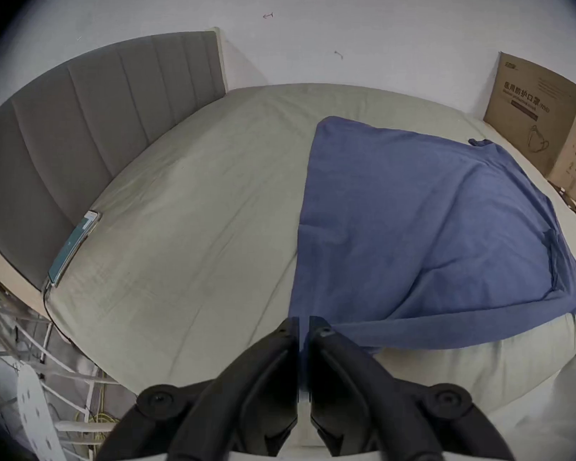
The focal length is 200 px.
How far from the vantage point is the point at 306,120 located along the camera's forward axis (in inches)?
17.46

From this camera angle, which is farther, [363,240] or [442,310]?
[363,240]

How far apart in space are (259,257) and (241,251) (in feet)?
0.070

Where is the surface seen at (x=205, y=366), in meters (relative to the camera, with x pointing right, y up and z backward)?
(-0.070, -0.111, -0.134)

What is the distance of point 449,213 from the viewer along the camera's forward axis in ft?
0.713

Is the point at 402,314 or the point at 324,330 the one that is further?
the point at 402,314

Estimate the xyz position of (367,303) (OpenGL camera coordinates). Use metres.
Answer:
(0.069, -0.063, -0.160)

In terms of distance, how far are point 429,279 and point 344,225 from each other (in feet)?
0.356

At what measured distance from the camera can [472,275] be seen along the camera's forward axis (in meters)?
0.158

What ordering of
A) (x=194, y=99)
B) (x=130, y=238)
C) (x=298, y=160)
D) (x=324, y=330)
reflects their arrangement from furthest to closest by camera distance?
(x=194, y=99)
(x=298, y=160)
(x=130, y=238)
(x=324, y=330)

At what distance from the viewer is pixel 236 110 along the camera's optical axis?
0.562m

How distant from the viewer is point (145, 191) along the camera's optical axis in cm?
31.1

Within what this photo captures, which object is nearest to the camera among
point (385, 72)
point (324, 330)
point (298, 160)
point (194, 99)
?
point (324, 330)

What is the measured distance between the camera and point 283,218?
23.4 centimetres

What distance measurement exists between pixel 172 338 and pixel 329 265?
0.164m

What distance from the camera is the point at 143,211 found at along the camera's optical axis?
272 millimetres

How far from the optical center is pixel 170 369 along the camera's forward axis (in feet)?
0.428

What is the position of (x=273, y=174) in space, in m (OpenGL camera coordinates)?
(-0.023, 0.083, -0.294)

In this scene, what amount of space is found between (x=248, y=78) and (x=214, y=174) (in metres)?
0.904

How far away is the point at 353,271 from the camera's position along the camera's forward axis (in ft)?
0.597

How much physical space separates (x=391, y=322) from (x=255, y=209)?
194 mm

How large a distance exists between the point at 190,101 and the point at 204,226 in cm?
68.3

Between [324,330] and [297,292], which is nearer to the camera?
[324,330]
